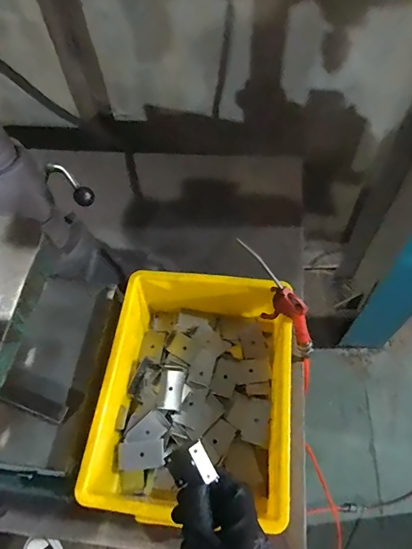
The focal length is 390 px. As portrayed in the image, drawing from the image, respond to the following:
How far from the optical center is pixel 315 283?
1.587m

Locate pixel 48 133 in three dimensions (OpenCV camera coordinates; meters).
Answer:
(-0.480, -0.430, 1.204)

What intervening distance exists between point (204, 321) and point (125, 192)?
37.4 cm

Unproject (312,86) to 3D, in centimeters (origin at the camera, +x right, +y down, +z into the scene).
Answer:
(29.3, -51.8, 108.8)

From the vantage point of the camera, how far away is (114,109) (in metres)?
1.226

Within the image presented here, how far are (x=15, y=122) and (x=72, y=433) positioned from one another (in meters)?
0.950

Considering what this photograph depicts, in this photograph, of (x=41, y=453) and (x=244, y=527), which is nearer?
(x=244, y=527)

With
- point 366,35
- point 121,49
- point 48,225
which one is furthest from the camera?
point 121,49

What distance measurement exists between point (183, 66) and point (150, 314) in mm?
781

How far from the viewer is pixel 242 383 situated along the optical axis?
0.628 meters

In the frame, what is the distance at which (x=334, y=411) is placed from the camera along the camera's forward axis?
1.339m

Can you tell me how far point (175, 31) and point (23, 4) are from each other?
368mm

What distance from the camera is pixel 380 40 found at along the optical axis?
0.965 meters

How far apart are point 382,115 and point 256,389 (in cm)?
89.2

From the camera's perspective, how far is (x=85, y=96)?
1.175m

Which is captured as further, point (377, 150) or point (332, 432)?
point (332, 432)

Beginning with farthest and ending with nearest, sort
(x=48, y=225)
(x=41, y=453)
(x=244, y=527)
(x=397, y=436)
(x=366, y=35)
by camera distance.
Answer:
1. (x=397, y=436)
2. (x=366, y=35)
3. (x=48, y=225)
4. (x=41, y=453)
5. (x=244, y=527)

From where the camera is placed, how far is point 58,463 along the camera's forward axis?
0.560 meters

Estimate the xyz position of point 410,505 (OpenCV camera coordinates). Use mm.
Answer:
(598, 674, 1151)

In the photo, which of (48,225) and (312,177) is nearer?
(48,225)

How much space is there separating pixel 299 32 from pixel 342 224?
74.8cm

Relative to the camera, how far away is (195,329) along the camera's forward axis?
2.240 ft

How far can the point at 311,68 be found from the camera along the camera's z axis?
104.8cm
